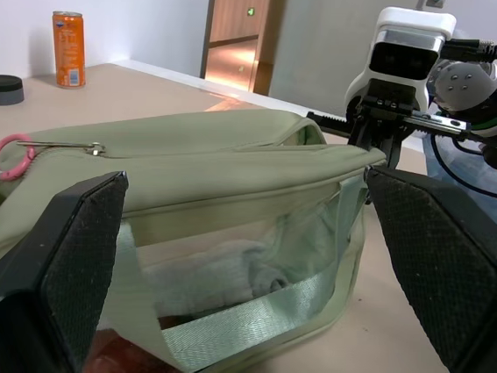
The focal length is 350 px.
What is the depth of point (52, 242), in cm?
6.3
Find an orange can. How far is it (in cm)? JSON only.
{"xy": [67, 22], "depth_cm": 64.9}
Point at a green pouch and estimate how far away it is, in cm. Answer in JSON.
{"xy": [246, 177], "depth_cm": 16.0}
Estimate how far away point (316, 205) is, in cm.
19.9
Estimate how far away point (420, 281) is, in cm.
7.5
